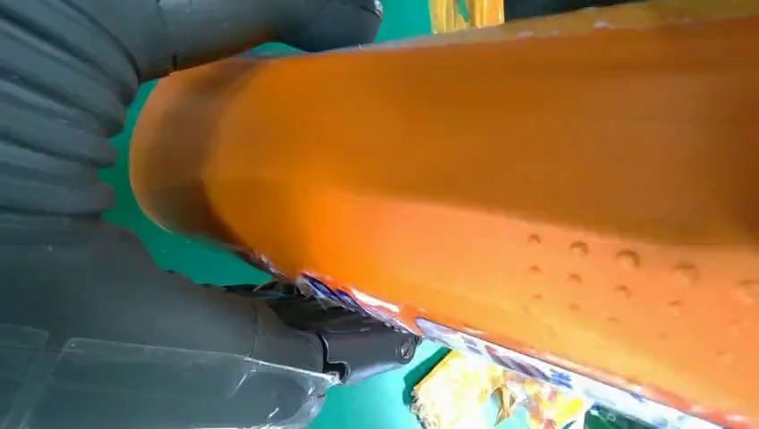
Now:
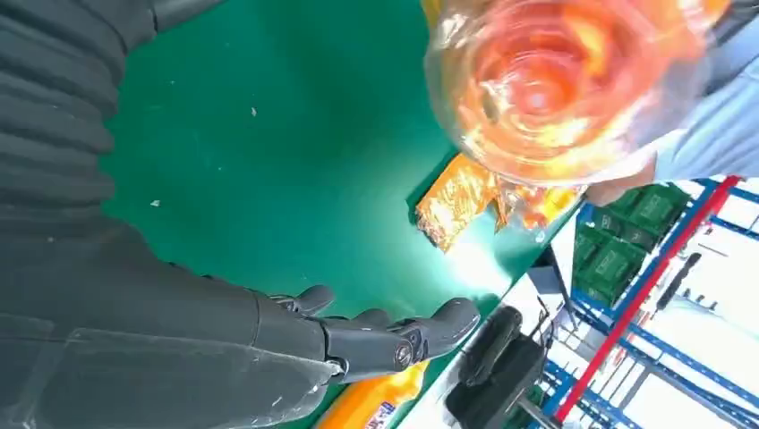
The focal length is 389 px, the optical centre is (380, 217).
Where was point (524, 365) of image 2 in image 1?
out of view
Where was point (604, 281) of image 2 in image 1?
out of view
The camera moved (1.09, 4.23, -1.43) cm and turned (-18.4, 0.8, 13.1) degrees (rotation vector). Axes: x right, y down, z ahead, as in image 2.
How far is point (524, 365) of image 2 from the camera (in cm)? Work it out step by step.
Same point in image 1: out of view, so can't triangulate
Depth by eye ≈ 88.7 cm
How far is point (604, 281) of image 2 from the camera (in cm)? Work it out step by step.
Same point in image 1: out of view, so can't triangulate
Depth by eye ≈ 244.8 cm
